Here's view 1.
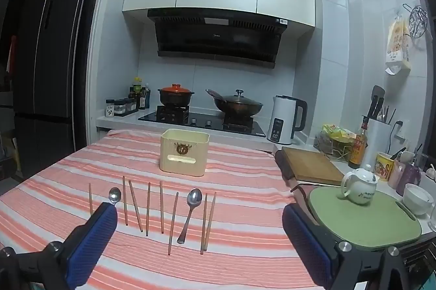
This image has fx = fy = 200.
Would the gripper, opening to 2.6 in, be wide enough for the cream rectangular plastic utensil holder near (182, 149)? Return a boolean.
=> false
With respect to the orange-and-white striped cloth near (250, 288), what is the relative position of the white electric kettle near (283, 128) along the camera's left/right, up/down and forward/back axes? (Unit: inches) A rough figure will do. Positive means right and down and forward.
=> [13, -13, 26]
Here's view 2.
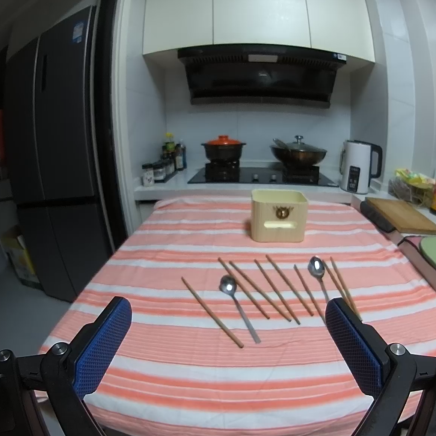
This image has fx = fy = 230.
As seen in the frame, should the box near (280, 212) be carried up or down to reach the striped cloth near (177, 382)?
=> down
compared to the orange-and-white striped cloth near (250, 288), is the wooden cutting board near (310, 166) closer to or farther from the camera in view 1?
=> farther
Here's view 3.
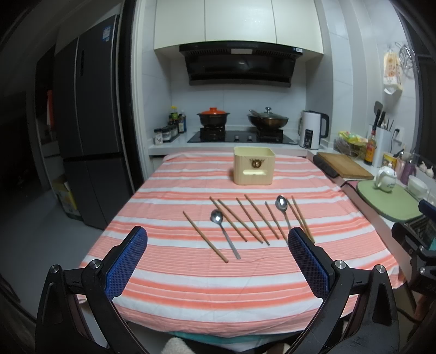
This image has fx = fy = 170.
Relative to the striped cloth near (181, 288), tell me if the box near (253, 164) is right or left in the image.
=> right
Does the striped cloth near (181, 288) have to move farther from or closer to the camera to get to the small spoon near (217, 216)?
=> farther
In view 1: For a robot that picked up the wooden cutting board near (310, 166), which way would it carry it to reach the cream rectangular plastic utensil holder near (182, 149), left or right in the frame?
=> left
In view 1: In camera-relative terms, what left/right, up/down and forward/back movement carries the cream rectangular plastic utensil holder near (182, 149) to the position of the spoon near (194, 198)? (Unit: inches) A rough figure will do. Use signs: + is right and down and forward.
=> [2, 5, -5]
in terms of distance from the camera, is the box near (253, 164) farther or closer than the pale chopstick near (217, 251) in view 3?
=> farther
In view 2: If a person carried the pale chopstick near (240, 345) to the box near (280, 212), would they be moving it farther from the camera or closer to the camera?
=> farther
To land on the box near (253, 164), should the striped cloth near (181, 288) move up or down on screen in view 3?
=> up
